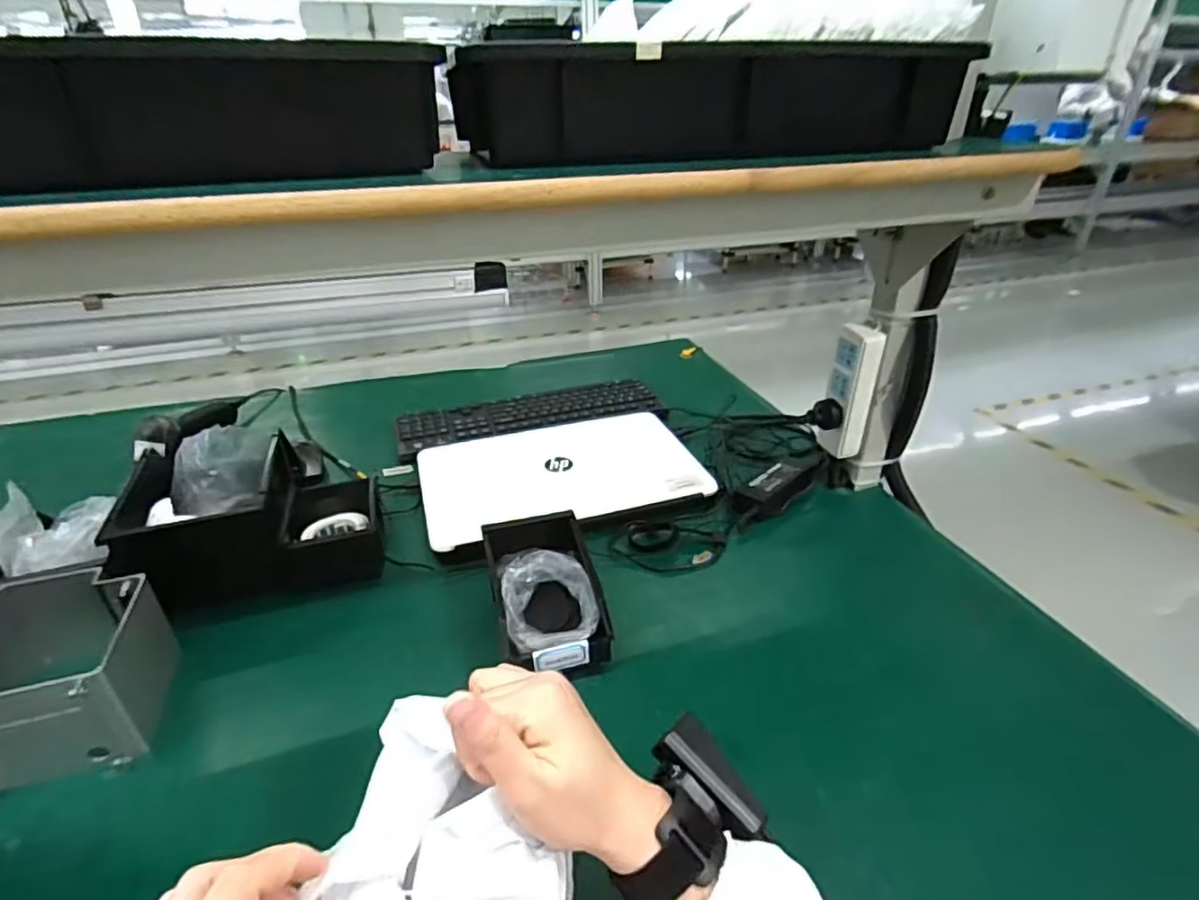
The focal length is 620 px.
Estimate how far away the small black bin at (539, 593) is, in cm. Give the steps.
Edge pixels: (540, 516), (573, 676)
Real size: about 17.0 cm
Size in pixels = sqrt((573 - 540)^2 + (676 - 516)^2) = 163 px
Distance from the camera = focal length * real size / size in pixels = 620 * 17.0 / 163 = 64.7 cm
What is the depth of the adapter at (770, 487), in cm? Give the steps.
Edge pixels: (736, 513), (818, 461)
Real size: about 12.9 cm
Size in pixels = sqrt((818 - 736)^2 + (513 - 461)^2) = 97 px
Distance from the camera = focal length * real size / size in pixels = 620 * 12.9 / 97 = 82.5 cm
